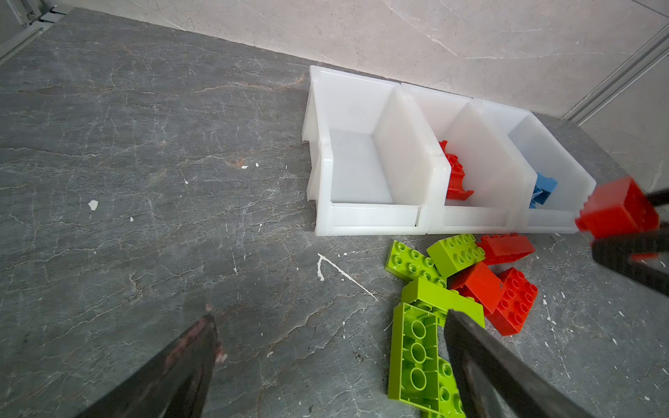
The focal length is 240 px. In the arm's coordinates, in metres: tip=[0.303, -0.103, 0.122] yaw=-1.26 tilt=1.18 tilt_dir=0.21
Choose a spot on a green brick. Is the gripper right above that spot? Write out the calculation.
Green brick: pixel (456, 253)
Going straight down, the gripper lands at: (296, 370)
Offset right in the picture ≈ 0.152 m
Offset up in the picture ≈ 0.093 m
Picture right, in the arm's axes = (cos(yaw), sin(yaw)) = (cos(-1.26), sin(-1.26)) = (0.306, -0.952)
Picture up, in the arm's axes = (-sin(yaw), cos(yaw)) = (0.952, 0.306)
Move = offset right × picture right + offset up × picture up = 0.152 × (0.306, -0.952) + 0.093 × (0.952, 0.306) = (0.135, -0.116) m
Target = tip + move = (0.303, -0.103) + (0.135, -0.116) = (0.438, -0.219) m
Length of the move = √(0.135² + (-0.116)²) = 0.178 m
Lined up (within 0.02 m)? 0.178 ≥ 0.02, so no
